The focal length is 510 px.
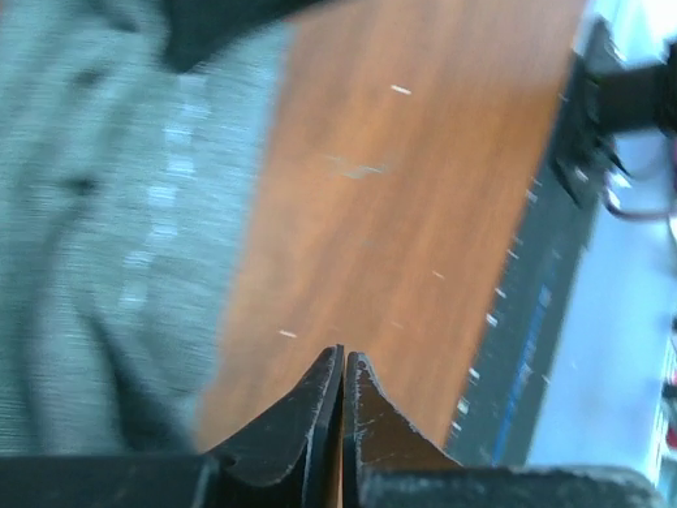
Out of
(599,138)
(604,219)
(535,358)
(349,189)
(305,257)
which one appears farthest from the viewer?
(604,219)

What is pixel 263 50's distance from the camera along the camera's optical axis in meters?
0.194

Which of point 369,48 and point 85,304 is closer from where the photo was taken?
point 85,304

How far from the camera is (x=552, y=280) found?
42.9 centimetres

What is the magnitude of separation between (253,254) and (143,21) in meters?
0.094

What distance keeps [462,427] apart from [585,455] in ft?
0.813

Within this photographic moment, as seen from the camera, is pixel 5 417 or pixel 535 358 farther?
pixel 535 358

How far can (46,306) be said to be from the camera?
14.6 centimetres

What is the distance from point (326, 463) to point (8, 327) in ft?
0.354

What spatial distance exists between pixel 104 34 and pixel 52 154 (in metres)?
0.039

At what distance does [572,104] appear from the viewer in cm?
45.5

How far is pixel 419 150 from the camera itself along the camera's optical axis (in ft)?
0.988

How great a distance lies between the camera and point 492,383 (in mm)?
360

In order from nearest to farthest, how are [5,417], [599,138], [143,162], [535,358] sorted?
[5,417] < [143,162] < [535,358] < [599,138]

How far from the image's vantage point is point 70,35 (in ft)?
0.499

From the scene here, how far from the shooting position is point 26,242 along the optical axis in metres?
0.144

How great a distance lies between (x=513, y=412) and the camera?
0.377 metres

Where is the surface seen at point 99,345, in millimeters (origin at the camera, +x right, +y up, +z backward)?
(-70, -27, -153)

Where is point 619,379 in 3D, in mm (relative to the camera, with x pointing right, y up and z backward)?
(332, -149, -571)

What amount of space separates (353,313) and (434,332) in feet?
0.245

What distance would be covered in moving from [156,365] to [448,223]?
0.694 feet

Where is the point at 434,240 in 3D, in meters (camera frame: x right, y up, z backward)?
(0.059, 0.008, -0.311)

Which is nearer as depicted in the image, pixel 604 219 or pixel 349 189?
pixel 349 189
